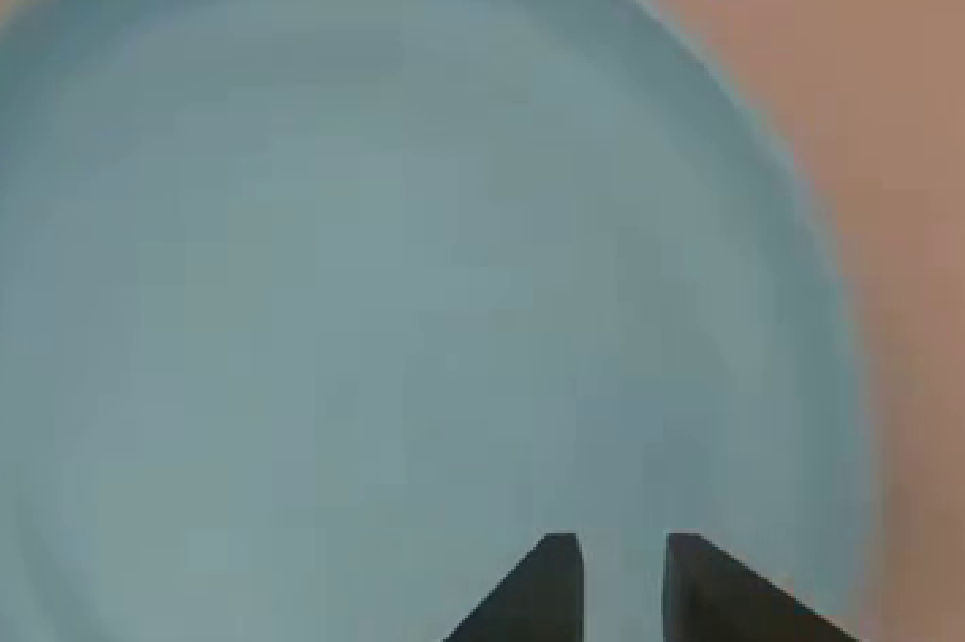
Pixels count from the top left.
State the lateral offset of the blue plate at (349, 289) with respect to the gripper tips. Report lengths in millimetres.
Centering the tool tip on the blue plate at (349, 289) calls for a sideways translation of 57 mm to the left.

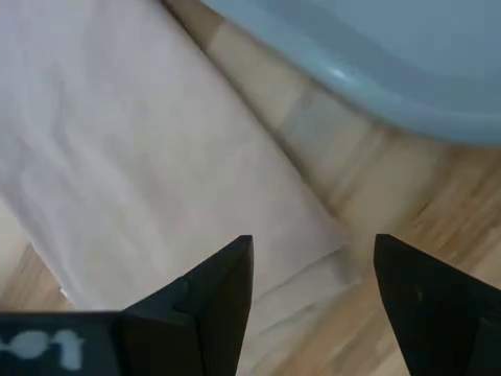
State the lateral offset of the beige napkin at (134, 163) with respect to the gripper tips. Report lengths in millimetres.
Centering the tool tip on the beige napkin at (134, 163) calls for a sideways translation of 81 mm to the left.

